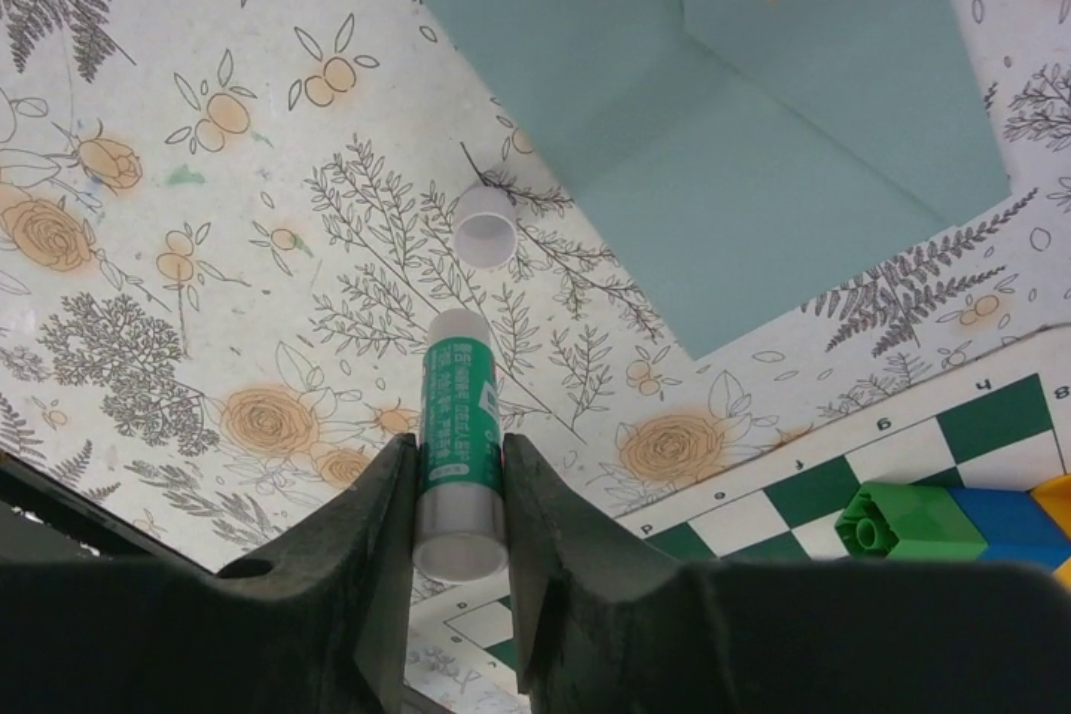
1. will need to grip the green label located at x=460, y=393, how wide is it
(in centimeters)
1.7 centimetres
2. Which is closer to where the photo was taken from, the green-and-blue block located at x=1021, y=531 or the green label located at x=460, y=393?
The green label
3. how far away is the glue stick located at x=460, y=531 from the camera in this shot
(in centimeters)
12.3 centimetres
4. How far is the glue stick located at x=460, y=531 located from the green label located at x=460, y=393, in centimeters?
3.8 centimetres
